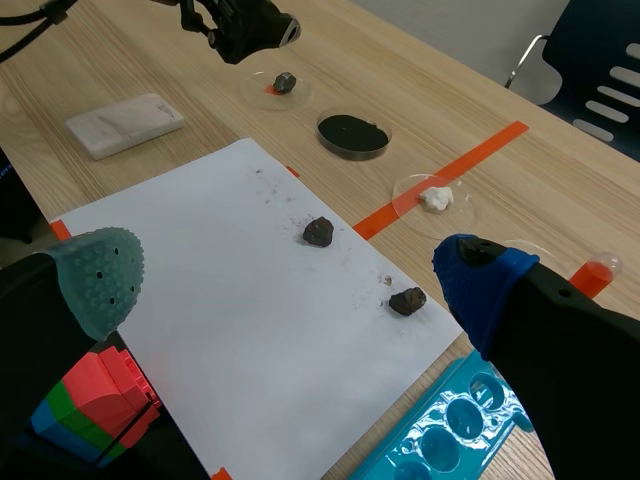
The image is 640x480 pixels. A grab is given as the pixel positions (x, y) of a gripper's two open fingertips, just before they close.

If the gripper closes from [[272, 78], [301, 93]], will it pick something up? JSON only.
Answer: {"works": true}

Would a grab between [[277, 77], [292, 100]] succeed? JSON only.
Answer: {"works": true}

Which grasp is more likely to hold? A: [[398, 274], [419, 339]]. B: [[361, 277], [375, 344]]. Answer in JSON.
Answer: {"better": "A", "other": "misses"}

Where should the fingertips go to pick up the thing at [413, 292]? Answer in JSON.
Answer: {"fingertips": [[400, 324], [410, 285]]}

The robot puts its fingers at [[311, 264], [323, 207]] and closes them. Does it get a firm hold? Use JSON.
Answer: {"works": true}

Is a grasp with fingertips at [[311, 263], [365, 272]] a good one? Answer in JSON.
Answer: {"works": false, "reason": "misses"}

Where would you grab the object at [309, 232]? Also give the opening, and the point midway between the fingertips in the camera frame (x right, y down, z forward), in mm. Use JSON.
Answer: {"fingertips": [[292, 230], [343, 239]], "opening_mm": 47, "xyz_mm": [-8, -3, 360]}

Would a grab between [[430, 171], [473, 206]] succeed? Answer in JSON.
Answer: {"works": false, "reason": "misses"}

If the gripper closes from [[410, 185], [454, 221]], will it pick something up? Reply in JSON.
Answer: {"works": true}

